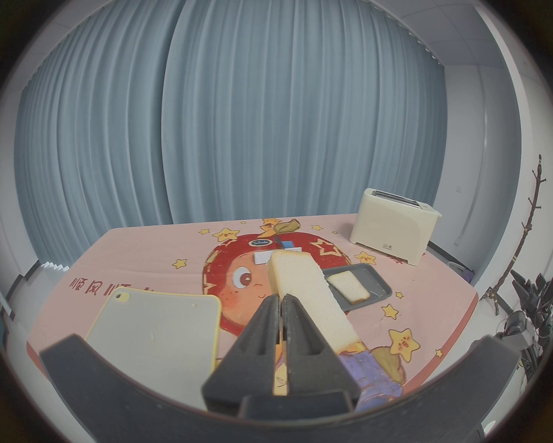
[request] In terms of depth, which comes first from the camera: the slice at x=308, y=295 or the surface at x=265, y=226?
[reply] The slice at x=308, y=295.
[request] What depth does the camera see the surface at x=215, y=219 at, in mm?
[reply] 1066 mm.
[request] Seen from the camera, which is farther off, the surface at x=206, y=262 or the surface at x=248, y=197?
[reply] The surface at x=248, y=197.
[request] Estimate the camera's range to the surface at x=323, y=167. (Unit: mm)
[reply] 1099 mm.
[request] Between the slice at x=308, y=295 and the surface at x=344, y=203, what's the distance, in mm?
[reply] 1326 mm.
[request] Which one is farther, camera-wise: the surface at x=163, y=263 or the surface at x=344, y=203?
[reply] The surface at x=344, y=203.
